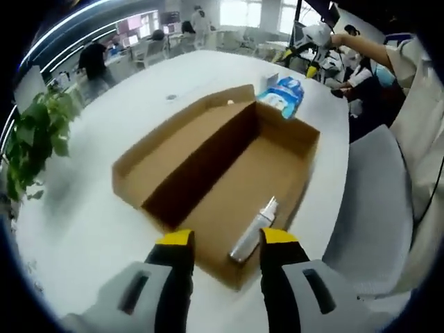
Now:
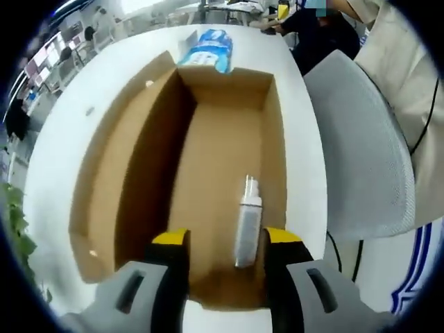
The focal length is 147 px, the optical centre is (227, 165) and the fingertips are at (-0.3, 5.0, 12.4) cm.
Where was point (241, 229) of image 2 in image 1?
[249, 232]
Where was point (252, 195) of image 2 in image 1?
[269, 211]
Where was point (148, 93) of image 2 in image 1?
[226, 109]
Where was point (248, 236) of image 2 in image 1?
[250, 238]
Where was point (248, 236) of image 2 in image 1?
[251, 238]
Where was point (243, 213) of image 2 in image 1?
[257, 220]
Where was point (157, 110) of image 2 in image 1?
[227, 128]
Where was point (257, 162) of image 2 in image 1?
[284, 191]
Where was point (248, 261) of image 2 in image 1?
[241, 257]
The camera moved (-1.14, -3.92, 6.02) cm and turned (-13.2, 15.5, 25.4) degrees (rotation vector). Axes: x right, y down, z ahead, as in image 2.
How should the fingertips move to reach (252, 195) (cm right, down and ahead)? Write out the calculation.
Match in image 1: (269, 211)
Lens distortion: small
Corrected for the turn = (269, 211) rotated by (13.2, -15.5, -25.4) degrees = (236, 163)
Shift in y = 163 − 195 = -32 px
Pixels from centre = 163 − 165 = -2 px
Depth = (focal length × move down − pixels from centre × move ahead) / shift = (147 × (-3.92) − (-2) × 6.02) / (-32) = (-576.24 − (-12.04)) / (-32) = -564.2 / (-32) = 17.6 cm
Right of the camera ≈ 3.1 cm
Down from the camera ≈ 3.7 cm
Offset = (right, down, depth) − fingertips = (3.1, 3.7, 17.6) − (-0.3, 5.0, 12.4) = (3.4, -1.3, 5.2) cm
Between the fingers? no
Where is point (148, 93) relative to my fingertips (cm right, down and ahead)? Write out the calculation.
Match in image 1: (226, 109)
Lens distortion: too large to triangulate
Estimated depth ≈ 19.5 cm
Right of the camera ≈ -13.0 cm
Down from the camera ≈ -11.8 cm
Offset = (right, down, depth) − fingertips = (-13.0, -11.8, 19.5) − (-0.3, 5.0, 12.4) = (-12.7, -16.8, 7.1) cm
Between the fingers? no
